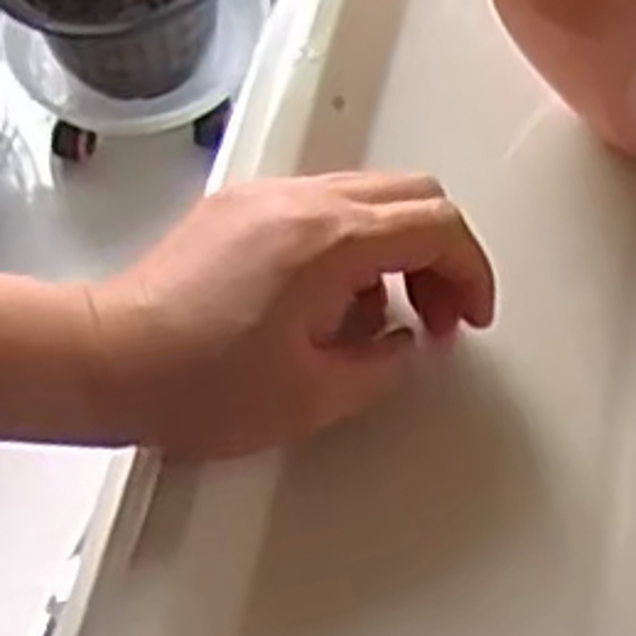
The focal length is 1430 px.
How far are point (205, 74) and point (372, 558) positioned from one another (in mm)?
1181

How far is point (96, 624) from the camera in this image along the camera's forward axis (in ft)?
1.43

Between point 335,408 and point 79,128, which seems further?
point 79,128

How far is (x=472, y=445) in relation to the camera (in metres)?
0.45

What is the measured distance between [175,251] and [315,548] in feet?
0.34

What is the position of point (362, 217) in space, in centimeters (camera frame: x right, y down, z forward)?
(1.4, -3.1, 43.8)

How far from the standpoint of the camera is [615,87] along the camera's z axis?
1.570 feet

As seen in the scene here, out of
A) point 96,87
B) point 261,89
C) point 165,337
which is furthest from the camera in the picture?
point 96,87

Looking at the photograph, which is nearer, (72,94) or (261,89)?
(261,89)

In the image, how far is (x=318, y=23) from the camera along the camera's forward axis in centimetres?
56.3

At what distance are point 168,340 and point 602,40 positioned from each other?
0.17 metres

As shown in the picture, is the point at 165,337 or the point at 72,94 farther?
the point at 72,94

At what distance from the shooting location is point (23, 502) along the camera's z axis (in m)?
1.39

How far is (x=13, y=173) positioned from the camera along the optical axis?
1683 mm

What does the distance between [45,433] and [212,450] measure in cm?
5.1

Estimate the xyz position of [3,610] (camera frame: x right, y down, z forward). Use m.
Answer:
(-0.294, 0.274, 1.379)

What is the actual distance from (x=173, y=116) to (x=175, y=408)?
3.955 ft

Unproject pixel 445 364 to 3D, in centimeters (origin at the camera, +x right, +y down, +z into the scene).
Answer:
(4.1, 1.5, 46.5)

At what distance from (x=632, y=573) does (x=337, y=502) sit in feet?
0.30

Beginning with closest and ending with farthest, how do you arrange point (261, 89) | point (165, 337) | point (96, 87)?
1. point (165, 337)
2. point (261, 89)
3. point (96, 87)

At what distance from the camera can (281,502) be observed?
1.457 feet

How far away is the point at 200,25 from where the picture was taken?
4.992ft

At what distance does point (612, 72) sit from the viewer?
47.4 cm
